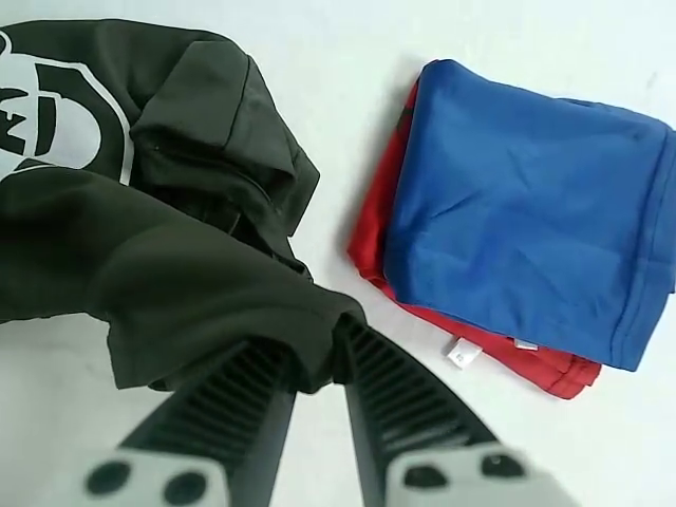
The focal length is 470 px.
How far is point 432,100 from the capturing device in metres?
0.260

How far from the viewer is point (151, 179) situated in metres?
0.226

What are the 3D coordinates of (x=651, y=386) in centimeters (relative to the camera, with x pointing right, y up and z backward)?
(19.0, -8.3, -30.0)

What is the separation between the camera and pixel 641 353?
0.850 feet

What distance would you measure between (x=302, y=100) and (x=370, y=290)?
0.396ft

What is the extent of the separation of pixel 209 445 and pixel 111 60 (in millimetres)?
230

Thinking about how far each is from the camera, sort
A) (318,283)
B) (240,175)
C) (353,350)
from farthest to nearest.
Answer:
(318,283) > (240,175) > (353,350)

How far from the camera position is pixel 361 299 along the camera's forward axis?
0.279 meters

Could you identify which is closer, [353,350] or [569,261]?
[353,350]

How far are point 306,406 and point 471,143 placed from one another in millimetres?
172

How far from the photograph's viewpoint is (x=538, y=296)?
0.832 ft

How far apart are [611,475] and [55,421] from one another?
0.320m

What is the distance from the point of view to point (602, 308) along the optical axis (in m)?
0.258

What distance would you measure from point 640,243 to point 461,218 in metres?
0.103

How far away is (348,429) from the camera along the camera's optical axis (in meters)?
0.271

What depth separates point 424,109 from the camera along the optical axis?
261mm

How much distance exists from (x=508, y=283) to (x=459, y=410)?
0.171 m

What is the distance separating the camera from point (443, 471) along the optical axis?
7.3 cm

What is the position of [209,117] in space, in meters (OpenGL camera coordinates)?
(-0.064, 0.063, -0.220)

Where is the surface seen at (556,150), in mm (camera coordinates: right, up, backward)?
(114, 57, -264)

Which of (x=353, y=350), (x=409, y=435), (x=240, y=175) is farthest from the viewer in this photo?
(x=240, y=175)

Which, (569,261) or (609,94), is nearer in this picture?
(569,261)

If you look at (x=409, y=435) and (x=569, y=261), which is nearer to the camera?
(x=409, y=435)
